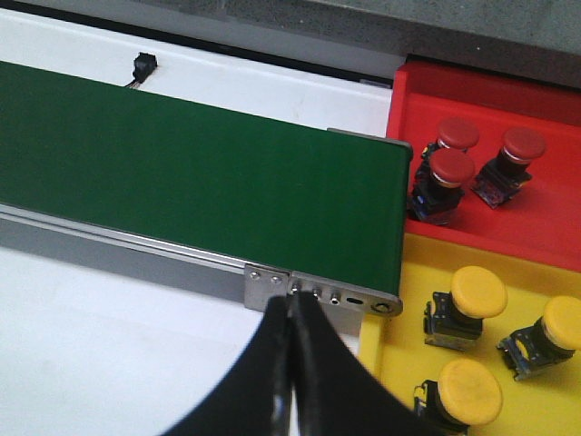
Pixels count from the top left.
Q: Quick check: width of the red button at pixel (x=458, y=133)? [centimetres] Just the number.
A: 3.5
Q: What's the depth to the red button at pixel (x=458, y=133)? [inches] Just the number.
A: 15.7
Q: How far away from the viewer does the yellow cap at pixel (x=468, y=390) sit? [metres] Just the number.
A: 0.265
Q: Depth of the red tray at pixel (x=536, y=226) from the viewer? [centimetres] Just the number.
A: 43.8
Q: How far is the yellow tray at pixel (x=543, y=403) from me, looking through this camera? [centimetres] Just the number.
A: 33.7
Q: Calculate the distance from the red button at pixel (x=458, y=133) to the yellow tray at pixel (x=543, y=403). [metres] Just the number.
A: 0.225
